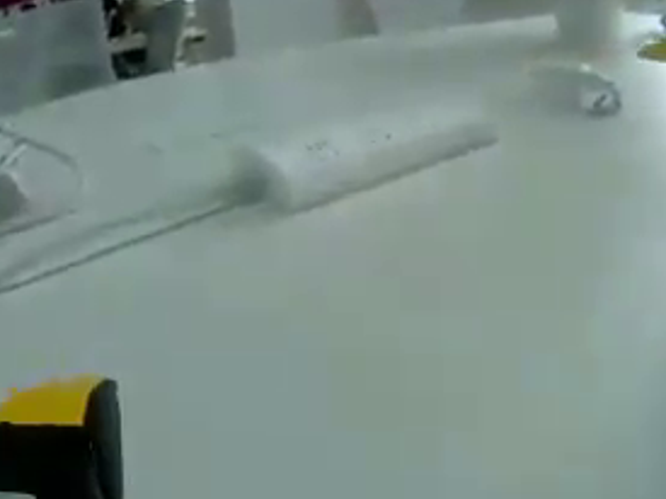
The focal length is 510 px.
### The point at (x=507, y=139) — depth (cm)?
36.8 cm

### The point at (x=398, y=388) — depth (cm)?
17.7 cm

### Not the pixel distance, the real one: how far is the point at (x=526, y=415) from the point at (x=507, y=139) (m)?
0.260 m

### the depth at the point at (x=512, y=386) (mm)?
171 mm

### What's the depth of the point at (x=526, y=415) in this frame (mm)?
160 mm

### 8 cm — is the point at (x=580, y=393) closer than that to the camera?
no

